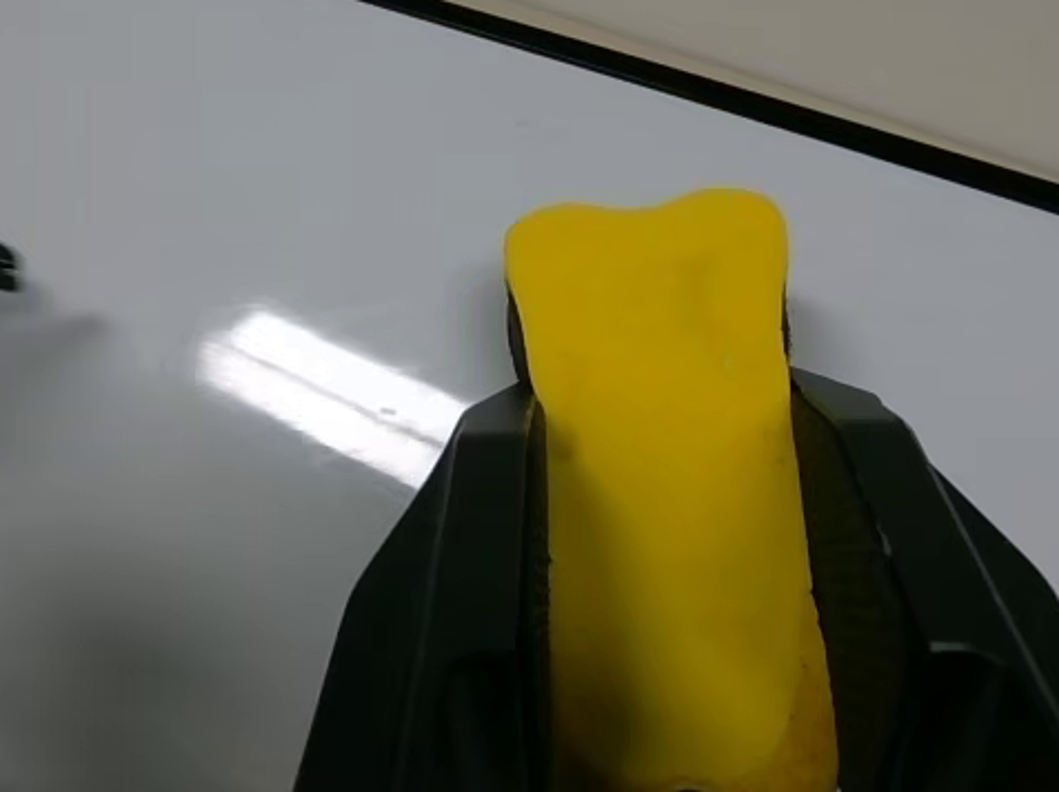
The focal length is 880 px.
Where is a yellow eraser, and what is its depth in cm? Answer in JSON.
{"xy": [687, 642], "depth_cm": 8.8}
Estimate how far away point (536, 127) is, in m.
0.140
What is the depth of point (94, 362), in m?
0.136
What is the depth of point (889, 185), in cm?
13.0
